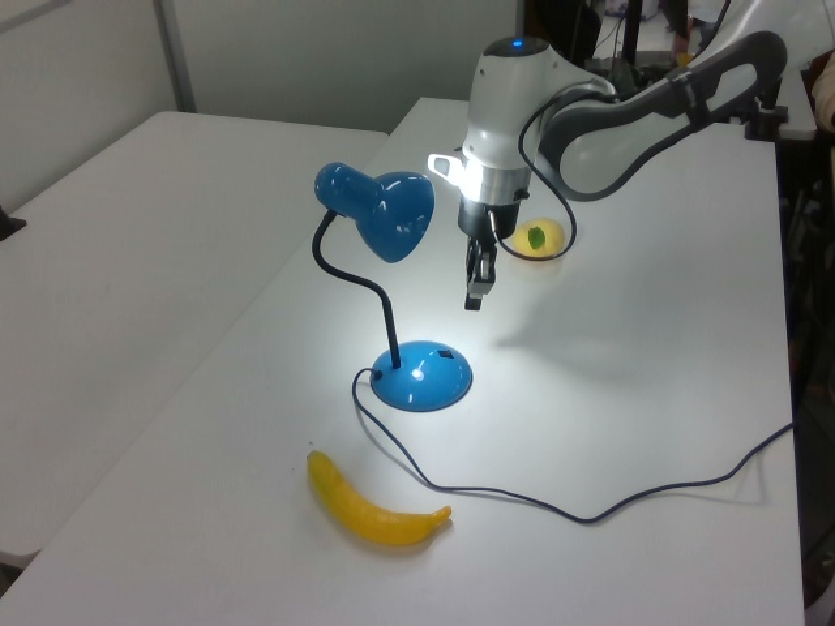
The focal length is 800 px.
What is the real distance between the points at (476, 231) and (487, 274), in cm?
5.5
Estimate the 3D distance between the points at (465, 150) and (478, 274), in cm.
15.3
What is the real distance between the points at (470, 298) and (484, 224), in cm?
12.8
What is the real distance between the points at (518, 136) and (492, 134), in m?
0.029
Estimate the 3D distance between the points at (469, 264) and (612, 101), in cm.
27.5
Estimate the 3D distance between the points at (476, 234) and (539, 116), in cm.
16.2
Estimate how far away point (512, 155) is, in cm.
90.9
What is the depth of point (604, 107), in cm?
81.5
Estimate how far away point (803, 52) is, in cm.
79.7
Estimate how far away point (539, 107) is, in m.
0.886
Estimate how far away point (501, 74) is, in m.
0.857
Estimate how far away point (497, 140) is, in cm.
89.7
